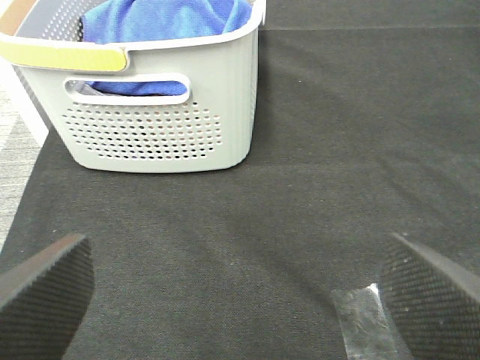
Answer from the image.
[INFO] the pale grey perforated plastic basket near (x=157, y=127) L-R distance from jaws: left: 3.4 inches
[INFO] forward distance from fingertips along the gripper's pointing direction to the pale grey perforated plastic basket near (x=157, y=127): 11.9 inches
